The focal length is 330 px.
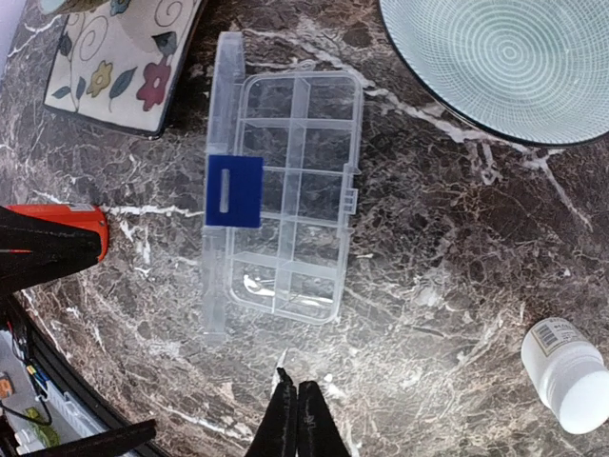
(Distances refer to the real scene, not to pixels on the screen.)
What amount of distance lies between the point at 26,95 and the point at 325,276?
451 millimetres

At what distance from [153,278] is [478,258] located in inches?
8.41

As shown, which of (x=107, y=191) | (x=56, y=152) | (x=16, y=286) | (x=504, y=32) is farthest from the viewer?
(x=56, y=152)

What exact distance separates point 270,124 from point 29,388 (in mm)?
578

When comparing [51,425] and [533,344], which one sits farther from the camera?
[51,425]

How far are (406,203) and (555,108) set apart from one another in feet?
0.286

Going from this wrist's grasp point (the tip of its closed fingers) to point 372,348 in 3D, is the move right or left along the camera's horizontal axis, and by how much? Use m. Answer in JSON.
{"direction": "right", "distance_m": 0.042}

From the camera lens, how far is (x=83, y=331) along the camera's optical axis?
0.278 metres

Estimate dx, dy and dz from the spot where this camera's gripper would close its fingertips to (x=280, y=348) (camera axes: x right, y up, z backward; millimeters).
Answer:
(-10, -21, -97)

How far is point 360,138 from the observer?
162mm

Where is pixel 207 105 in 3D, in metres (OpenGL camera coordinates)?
(-0.057, 0.080, -0.195)

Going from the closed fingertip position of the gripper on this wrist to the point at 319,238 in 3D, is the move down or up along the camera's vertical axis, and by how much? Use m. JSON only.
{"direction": "up", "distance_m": 0.047}

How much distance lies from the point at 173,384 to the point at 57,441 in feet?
1.281

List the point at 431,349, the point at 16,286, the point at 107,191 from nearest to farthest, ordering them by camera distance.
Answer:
the point at 16,286
the point at 431,349
the point at 107,191

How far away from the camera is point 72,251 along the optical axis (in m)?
0.095

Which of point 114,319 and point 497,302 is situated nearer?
point 497,302

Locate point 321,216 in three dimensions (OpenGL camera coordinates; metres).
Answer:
(0.014, 0.007, -0.174)

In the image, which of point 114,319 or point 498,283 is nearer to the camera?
point 498,283

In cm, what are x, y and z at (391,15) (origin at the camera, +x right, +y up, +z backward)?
(3.5, 7.9, -9.9)

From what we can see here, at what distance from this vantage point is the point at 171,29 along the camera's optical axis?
19.0cm

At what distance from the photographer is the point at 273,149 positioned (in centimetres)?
18.1

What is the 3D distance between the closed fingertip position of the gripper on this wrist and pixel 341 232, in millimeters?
94

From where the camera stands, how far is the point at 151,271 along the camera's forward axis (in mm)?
226

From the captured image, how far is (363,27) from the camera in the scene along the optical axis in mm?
155

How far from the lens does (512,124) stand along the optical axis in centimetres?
9.0

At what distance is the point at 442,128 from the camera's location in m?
0.146

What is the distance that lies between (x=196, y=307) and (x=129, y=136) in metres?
0.140
